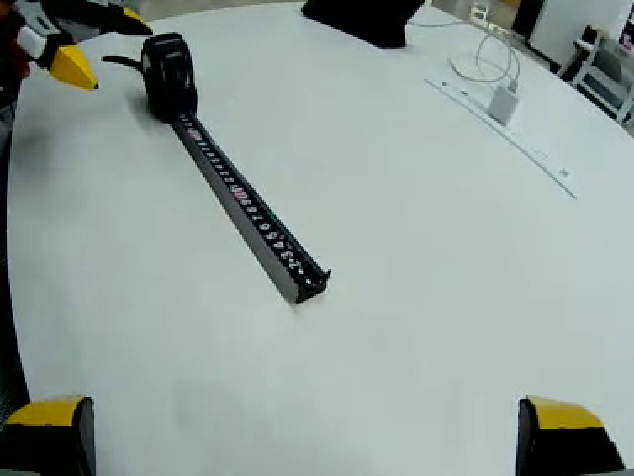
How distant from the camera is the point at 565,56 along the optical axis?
3.939m

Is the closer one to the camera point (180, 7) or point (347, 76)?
point (347, 76)

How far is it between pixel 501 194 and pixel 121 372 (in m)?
0.380

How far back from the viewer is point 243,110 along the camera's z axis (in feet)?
1.217

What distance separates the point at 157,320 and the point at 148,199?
0.112m

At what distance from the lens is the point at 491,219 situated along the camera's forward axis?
1.046 ft

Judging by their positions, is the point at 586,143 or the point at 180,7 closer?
the point at 586,143

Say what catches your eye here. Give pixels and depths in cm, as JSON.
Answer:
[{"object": "case", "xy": [167, 68], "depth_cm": 30.3}]

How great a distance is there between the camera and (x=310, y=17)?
63.7cm

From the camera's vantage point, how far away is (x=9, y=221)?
0.764 feet

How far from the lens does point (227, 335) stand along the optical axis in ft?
0.695

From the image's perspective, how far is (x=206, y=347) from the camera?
20.4cm

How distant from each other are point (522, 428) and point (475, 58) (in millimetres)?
767

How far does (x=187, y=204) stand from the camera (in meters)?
0.274

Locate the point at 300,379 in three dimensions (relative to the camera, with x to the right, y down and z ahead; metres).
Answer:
(-0.009, 0.084, 0.202)

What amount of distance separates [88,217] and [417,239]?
273mm

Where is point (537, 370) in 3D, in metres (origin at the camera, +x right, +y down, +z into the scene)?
(0.169, 0.100, 0.222)

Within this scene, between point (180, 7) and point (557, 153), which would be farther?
point (180, 7)
